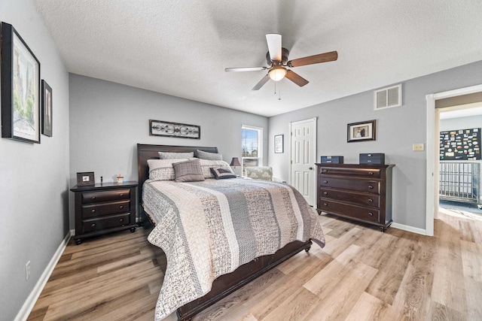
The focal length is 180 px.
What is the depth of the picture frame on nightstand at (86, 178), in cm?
268.2
